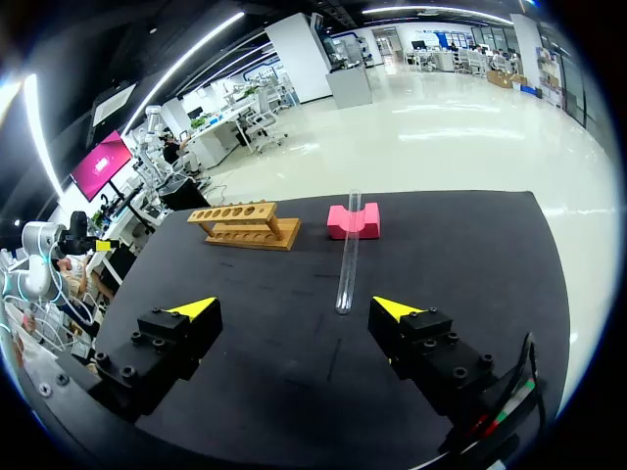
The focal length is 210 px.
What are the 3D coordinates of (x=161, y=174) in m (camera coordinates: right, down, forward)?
(-2.215, -0.850, 2.667)

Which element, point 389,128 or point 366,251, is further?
point 389,128

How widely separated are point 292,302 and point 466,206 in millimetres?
337

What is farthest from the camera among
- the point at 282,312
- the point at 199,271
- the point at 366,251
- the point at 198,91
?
the point at 198,91

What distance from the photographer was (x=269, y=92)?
4.347 m

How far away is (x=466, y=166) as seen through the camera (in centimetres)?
137.6

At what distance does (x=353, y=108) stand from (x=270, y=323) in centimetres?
392.4

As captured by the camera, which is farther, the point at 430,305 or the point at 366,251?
the point at 366,251

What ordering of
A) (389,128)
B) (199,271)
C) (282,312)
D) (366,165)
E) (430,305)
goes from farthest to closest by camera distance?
(389,128), (366,165), (199,271), (282,312), (430,305)

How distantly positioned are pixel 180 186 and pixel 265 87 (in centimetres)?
374.3

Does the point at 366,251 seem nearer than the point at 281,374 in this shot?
No

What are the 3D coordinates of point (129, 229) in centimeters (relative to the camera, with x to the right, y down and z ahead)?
(-243.2, 1.9, 220.5)

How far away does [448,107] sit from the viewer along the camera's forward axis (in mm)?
2217

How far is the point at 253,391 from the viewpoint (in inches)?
8.17

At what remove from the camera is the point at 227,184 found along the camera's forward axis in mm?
2741

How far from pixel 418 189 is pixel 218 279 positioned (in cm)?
158.5

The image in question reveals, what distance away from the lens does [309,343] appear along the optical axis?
0.780 feet

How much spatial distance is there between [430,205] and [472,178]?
160.5 cm

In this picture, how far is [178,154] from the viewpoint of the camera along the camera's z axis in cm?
322.1

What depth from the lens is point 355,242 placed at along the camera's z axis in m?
0.317

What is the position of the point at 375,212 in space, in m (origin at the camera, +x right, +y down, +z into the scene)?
(0.113, -0.023, 0.298)

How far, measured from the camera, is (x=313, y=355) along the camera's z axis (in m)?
0.224

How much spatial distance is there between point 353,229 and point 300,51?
201.67 inches
